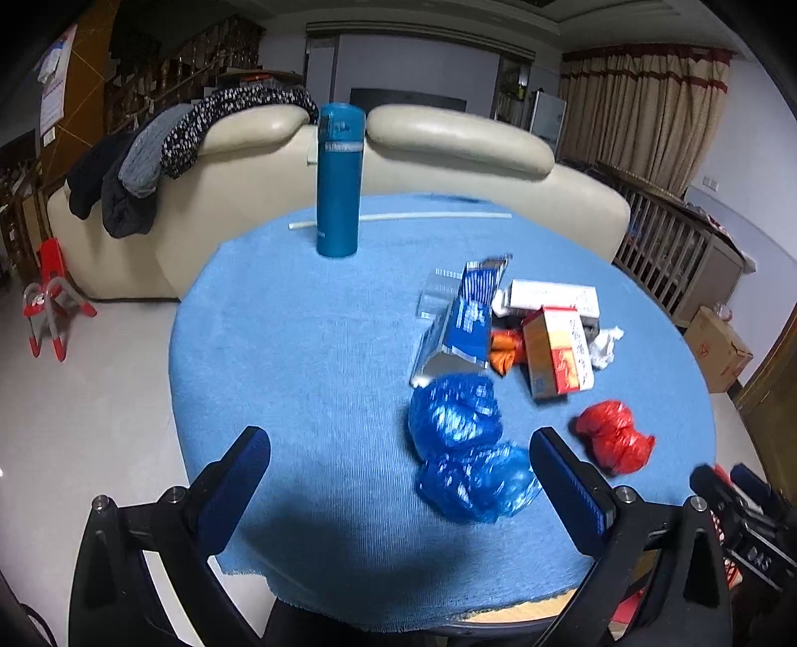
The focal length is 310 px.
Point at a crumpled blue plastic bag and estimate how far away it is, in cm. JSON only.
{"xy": [464, 443], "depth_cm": 17.7}
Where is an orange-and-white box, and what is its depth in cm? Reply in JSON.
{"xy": [561, 359], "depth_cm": 24.0}
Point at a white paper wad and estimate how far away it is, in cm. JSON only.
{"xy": [605, 344], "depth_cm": 29.7}
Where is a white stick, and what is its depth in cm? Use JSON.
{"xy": [457, 214], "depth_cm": 65.9}
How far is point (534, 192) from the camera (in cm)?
73.0
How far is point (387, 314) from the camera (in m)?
0.35
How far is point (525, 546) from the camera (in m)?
0.17
